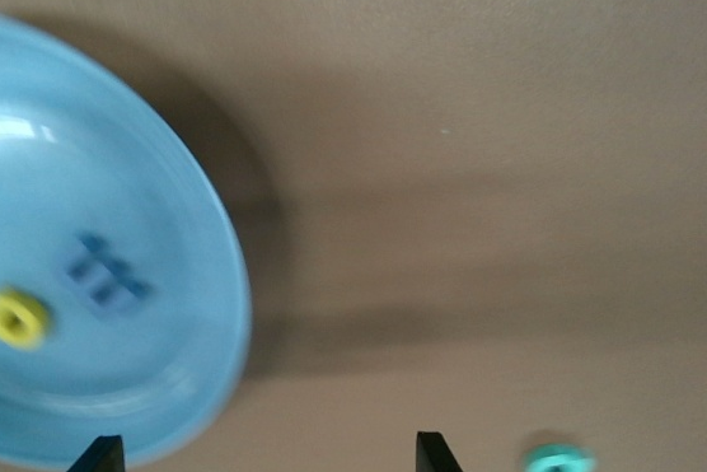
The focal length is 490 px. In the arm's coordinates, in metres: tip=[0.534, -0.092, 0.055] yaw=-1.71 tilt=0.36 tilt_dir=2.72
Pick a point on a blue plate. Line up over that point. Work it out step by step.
Blue plate: at (36, 168)
Where the gripper would land: (294, 337)
Offset right in the image ≈ -0.100 m
Offset up in the image ≈ 0.078 m
Image right, in the arm's axes = (cos(yaw), sin(yaw)) = (cos(-1.71), sin(-1.71)) = (-0.139, -0.990)
Image up, in the arm's axes = (-sin(yaw), cos(yaw)) = (0.990, -0.139)
Move = offset right · image right + offset up · image up = -0.100 · (-0.139, -0.990) + 0.078 · (0.990, -0.139) = (0.091, 0.088) m
New position = tip + move = (0.534, -0.092) + (0.091, 0.088) = (0.625, -0.004) m
Length of the move = √(0.091² + 0.088²) = 0.127 m
Lined up before moving (within 0.02 m)? 0.127 ≥ 0.02, so no
